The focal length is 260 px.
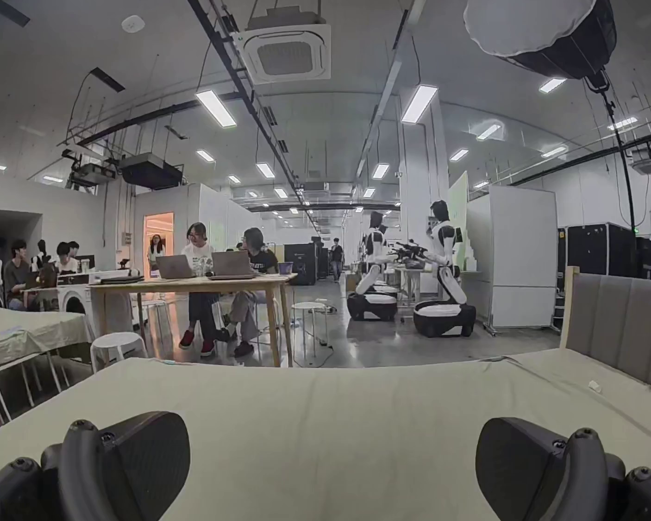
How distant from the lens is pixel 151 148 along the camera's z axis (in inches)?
247.65

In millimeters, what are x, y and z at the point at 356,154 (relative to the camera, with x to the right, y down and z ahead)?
(1042, -3671, 8631)

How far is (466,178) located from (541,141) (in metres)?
5.988

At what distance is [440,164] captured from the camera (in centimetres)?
549.7

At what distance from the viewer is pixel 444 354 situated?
6.935 ft

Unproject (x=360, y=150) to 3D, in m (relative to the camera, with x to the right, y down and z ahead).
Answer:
(1.140, -3.717, 8.400)

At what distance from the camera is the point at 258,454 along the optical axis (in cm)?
41.6

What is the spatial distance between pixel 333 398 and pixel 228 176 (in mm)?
9222

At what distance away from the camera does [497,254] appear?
8.635 feet

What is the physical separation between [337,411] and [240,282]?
3.901 feet

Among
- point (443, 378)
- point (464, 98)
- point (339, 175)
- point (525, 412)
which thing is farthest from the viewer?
point (339, 175)

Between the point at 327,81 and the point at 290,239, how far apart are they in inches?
187.68

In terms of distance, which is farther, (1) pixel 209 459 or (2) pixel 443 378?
(2) pixel 443 378

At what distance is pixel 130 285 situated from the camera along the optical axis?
1611mm

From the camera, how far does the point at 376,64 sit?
440.6 cm

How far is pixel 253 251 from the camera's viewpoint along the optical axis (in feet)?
8.261

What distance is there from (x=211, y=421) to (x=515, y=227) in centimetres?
333.2

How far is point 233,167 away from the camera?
841.5 cm

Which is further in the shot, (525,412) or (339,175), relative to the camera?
(339,175)

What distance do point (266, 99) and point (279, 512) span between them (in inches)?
286.24

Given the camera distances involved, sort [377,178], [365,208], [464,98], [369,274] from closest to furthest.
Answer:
[369,274] → [464,98] → [377,178] → [365,208]

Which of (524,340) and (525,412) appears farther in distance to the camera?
(524,340)

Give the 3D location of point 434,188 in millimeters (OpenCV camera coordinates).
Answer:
(2434, -1673, 5531)
